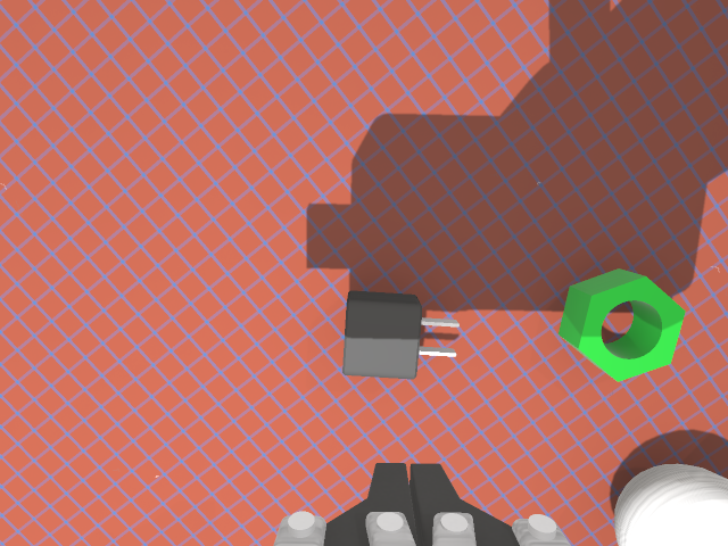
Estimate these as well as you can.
- the ball @ (673, 507) depth value (centimeters): 18.1
- the nut @ (644, 330) depth from viewpoint (centimeters): 20.0
- the charger @ (387, 334) camera range (centimeters): 18.4
- viewer distance to the point at (222, 445) (centimeters): 21.9
- depth of the point at (662, 36) (centimeters): 19.0
- the point at (323, 431) distance to camera (centimeters): 21.8
- the point at (191, 247) distance from lens (centimeters): 20.4
- the nut @ (644, 330) → the charger @ (387, 334) length (centimeters): 11.1
